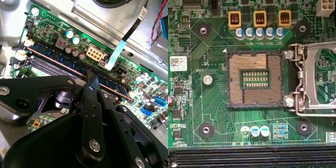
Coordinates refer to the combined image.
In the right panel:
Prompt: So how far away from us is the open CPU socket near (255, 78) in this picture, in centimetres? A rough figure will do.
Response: 19

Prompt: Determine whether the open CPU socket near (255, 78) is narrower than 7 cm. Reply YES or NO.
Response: YES

